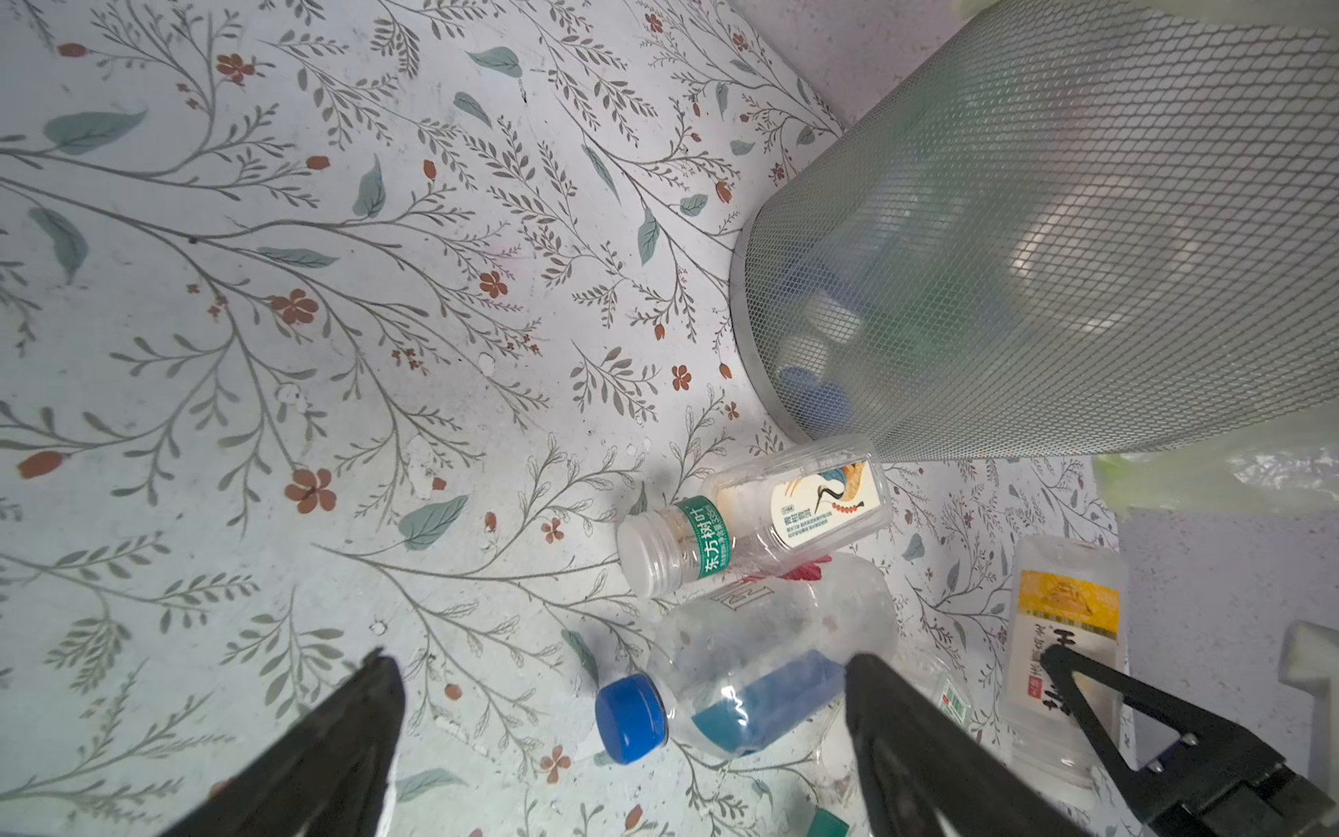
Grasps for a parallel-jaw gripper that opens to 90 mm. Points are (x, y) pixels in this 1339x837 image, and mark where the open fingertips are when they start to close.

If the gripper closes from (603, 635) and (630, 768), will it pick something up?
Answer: Yes

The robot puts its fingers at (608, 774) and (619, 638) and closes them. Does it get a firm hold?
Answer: Yes

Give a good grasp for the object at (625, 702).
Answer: [[593, 797], [637, 622]]

